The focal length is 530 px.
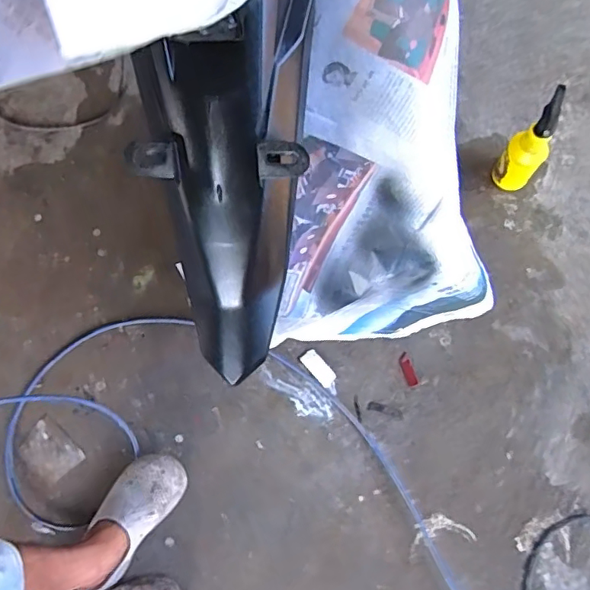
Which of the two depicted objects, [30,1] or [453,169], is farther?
[453,169]

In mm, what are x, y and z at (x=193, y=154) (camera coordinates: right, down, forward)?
(-91, -126, 472)

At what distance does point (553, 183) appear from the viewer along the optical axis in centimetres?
117.0

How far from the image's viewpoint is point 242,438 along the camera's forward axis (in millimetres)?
1040

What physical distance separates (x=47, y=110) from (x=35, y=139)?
0.08 metres

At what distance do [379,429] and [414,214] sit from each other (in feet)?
1.70

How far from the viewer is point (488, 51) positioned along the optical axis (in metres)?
1.27

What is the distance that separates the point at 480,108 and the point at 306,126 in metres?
0.80

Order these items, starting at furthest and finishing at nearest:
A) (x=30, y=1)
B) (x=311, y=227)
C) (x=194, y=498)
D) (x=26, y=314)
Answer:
(x=26, y=314) > (x=194, y=498) > (x=311, y=227) > (x=30, y=1)

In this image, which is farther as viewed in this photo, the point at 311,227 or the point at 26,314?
the point at 26,314

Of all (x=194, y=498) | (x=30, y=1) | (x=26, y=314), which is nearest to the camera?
(x=30, y=1)

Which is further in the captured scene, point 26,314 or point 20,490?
point 26,314

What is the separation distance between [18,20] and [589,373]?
1.14 meters

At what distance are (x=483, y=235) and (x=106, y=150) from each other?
34.58 inches

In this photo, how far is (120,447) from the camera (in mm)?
1062

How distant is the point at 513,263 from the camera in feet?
3.69

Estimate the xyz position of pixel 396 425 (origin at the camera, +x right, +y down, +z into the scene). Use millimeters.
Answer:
(199, 258, 1037)

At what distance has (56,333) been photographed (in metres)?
1.13

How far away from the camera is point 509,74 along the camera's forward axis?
1.25m

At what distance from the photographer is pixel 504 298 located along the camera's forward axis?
3.568 ft

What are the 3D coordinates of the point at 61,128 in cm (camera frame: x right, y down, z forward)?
(-55.5, -39.6, 124.9)

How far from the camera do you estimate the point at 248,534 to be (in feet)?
3.22

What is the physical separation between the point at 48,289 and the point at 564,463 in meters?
1.13
